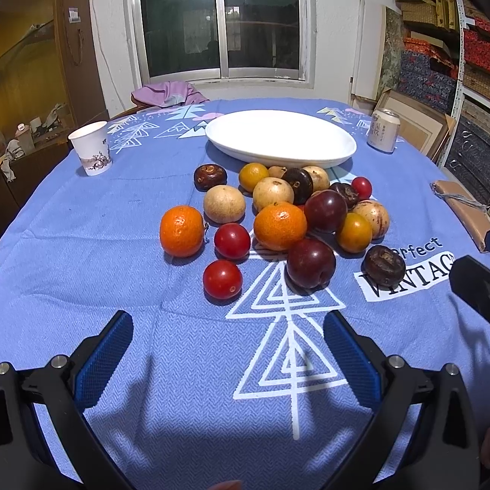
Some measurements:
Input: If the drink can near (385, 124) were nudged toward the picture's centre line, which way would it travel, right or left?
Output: left
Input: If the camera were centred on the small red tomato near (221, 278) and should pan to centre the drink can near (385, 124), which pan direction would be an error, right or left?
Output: left
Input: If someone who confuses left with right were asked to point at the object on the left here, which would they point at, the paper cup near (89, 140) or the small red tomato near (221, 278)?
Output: the small red tomato
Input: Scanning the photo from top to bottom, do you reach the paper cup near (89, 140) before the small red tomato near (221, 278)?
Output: yes
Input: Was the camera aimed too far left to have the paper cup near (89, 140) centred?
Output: no
